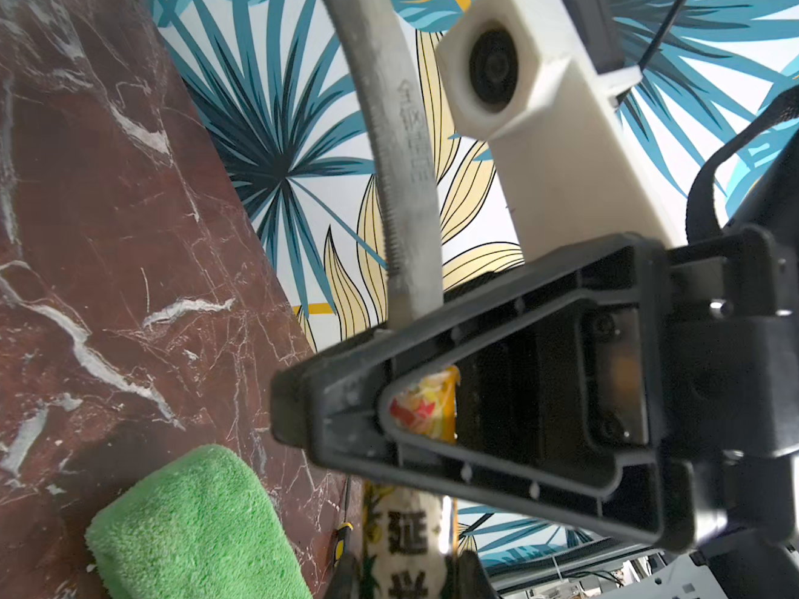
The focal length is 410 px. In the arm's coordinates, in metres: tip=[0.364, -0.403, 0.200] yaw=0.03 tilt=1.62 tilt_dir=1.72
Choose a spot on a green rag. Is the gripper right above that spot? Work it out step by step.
Green rag: pixel (199, 572)
Spot straight below the gripper: (408, 566)
Offset right in the image: about 0.042 m, after correcting for the viewing angle (in raw pixels, the point is left of the landing spot)
Offset up in the image: about 0.080 m
Image right, in the arm's axes = (cos(yaw), sin(yaw)) = (cos(0.03), sin(0.03)) = (1.000, 0.030)
Image up, in the arm's axes = (-sin(yaw), cos(yaw)) = (-0.030, 1.000)
Move = offset right * image right + offset up * image up = 0.042 * (1.000, 0.030) + 0.080 * (-0.030, 1.000) = (0.040, 0.081) m
New position = tip + move = (0.364, -0.403) + (0.040, 0.081) = (0.404, -0.322) m
Length of the move = sqrt(0.040^2 + 0.081^2) = 0.090 m
Lined up (within 0.02 m)? 0.090 >= 0.02, so no
